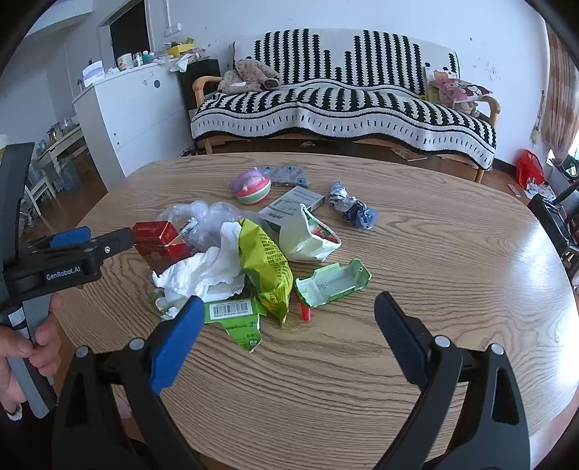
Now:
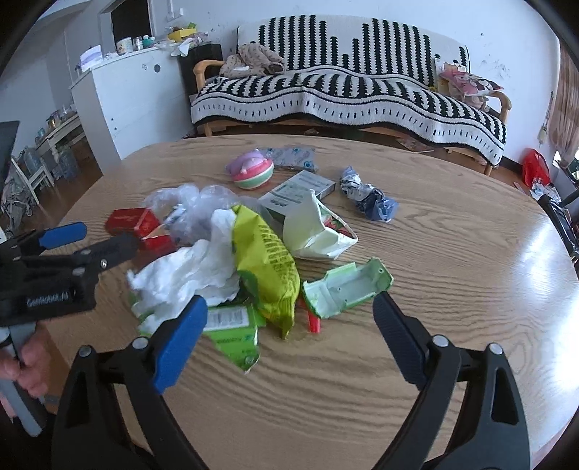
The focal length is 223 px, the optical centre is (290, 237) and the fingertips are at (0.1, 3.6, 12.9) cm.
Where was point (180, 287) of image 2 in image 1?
[197, 284]
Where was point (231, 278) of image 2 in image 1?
[238, 276]
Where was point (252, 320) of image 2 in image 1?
[255, 309]
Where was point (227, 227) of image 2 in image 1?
[233, 237]
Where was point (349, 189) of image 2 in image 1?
[336, 202]
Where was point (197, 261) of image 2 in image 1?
[210, 264]
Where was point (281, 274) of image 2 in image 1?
[277, 270]
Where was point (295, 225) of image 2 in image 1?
[289, 233]
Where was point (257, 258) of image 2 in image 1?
[259, 259]
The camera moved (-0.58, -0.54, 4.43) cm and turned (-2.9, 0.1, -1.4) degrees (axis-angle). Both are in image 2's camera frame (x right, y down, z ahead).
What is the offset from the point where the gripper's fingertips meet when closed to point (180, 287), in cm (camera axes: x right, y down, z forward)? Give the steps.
Same point in image 1: (197, 284)
Lens distortion: significant, but it mostly cancels in the depth
With the camera's turn undone = (197, 284) rotated by (2.9, -0.1, 1.4) degrees = (196, 270)
Disparity in y = 270 - 287 = -17 px
Pixels from centre = 270 - 237 = 33 px
Depth = (focal length * move down - pixels from centre * move ahead) / disparity = (223 * (-0.54) - 33 * 4.43) / (-17) = (-120.42 - 146.19) / (-17) = -266.61 / (-17) = 15.7 cm
Right of the camera ≈ -8.7 cm
Down from the camera ≈ 3.9 cm
Offset = (right, down, depth) - fingertips = (-8.7, 3.9, 15.7) - (0.1, 3.6, 12.9) = (-8.8, 0.3, 2.8) cm
If I closed now, would that point be between the fingertips? no
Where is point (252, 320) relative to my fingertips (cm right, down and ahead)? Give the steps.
Same point in image 1: (255, 309)
Lens distortion: small
With the camera's turn undone = (255, 309) rotated by (2.9, -0.1, 1.4) degrees = (254, 296)
Disparity in y = 296 - 320 = -24 px
Pixels from centre = 296 - 237 = 59 px
Depth = (focal length * move down - pixels from centre * move ahead) / disparity = (223 * (-0.54) - 59 * 4.43) / (-24) = (-120.42 - 261.37) / (-24) = -381.79 / (-24) = 15.9 cm
Right of the camera ≈ -2.9 cm
Down from the camera ≈ 6.3 cm
Offset = (right, down, depth) - fingertips = (-2.9, 6.3, 15.9) - (0.1, 3.6, 12.9) = (-3.0, 2.7, 3.0) cm
If I closed now, would that point be between the fingertips? no
